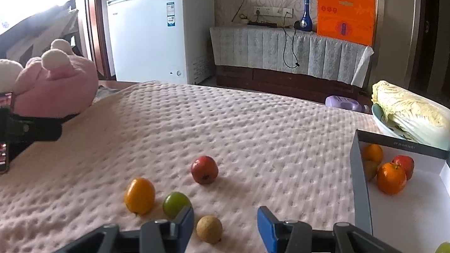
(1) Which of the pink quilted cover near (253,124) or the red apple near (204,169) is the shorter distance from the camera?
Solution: The red apple.
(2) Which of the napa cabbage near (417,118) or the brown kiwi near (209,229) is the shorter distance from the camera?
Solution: The brown kiwi.
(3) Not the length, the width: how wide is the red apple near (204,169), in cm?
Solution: Approx. 3.0 cm.
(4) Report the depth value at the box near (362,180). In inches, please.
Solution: Approx. 8.3 in.
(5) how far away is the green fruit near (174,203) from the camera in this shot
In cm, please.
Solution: Approx. 21.6 cm.
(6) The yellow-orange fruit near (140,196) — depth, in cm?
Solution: Approx. 21.9 cm.
